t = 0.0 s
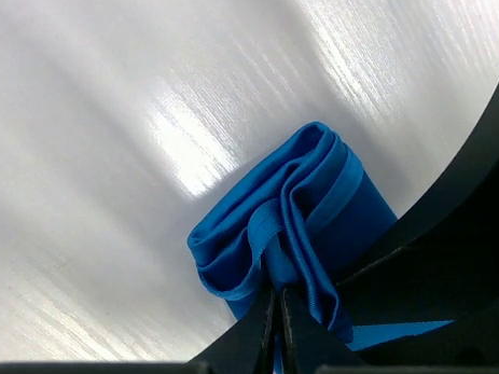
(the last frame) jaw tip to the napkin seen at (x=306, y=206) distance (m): 0.032
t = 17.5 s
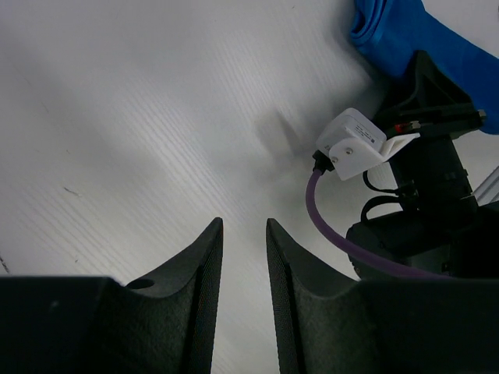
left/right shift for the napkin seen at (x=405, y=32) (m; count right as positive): +0.163
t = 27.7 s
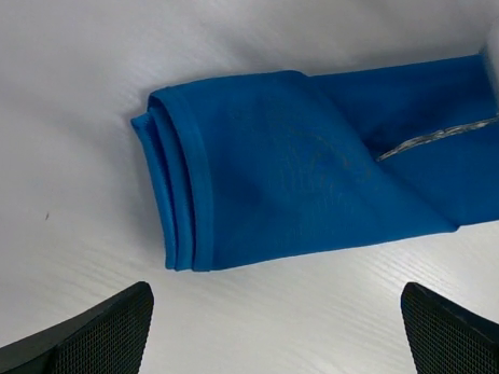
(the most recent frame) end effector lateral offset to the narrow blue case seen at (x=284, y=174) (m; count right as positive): +0.004
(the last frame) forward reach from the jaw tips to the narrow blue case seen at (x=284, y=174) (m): 0.072
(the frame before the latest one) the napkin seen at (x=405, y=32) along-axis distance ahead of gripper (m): 0.235
